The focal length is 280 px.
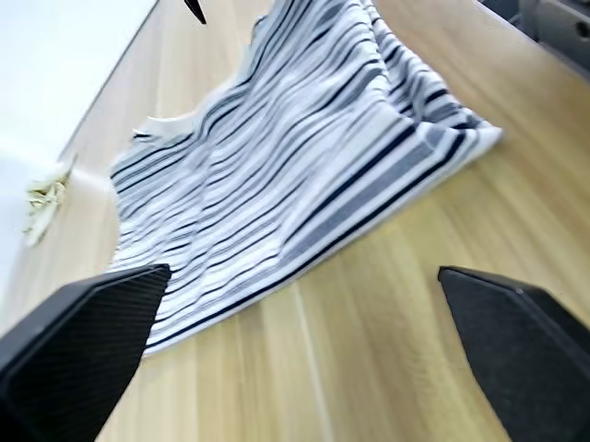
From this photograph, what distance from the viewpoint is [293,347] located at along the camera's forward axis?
134mm

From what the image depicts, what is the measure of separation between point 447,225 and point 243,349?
0.118 m

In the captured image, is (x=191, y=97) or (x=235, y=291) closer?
(x=235, y=291)

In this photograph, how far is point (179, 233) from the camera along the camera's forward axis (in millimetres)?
227

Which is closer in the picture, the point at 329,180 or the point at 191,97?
the point at 329,180

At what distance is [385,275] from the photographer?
0.393 ft

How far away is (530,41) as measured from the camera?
11.4 centimetres

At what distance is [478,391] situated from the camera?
0.090m

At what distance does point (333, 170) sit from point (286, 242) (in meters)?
0.045

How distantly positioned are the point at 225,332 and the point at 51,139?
998 mm

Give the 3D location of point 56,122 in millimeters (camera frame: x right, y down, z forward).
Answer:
(-680, -334, 774)

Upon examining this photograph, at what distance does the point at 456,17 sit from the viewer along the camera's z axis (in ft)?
0.456

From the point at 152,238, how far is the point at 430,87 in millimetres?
238

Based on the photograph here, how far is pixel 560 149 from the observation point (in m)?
0.098

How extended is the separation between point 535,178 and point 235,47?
0.297m

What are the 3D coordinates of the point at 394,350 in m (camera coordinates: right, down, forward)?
(0.036, 0.042, 0.108)

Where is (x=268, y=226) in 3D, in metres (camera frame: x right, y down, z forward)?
(-0.019, -0.009, 0.169)

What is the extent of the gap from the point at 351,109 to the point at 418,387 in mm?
130

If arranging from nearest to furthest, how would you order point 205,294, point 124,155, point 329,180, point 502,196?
point 502,196, point 329,180, point 205,294, point 124,155

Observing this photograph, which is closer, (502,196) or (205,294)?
(502,196)

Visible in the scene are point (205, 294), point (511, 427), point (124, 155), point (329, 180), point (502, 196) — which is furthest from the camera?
point (124, 155)

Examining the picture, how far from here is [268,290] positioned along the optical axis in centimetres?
15.3

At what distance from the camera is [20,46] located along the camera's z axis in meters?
0.625
